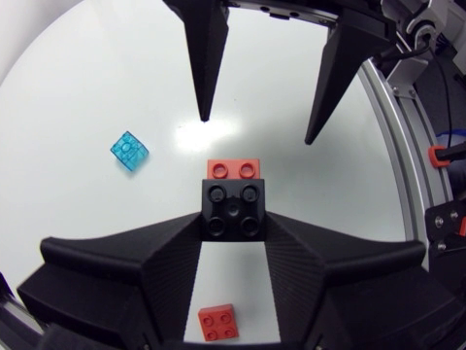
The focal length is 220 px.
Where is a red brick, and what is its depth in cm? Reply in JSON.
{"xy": [233, 169], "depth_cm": 13.5}
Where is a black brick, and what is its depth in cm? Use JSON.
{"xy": [234, 206], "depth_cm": 11.1}
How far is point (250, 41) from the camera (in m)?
0.323
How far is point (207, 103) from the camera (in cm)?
13.2
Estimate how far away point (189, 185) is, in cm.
22.9
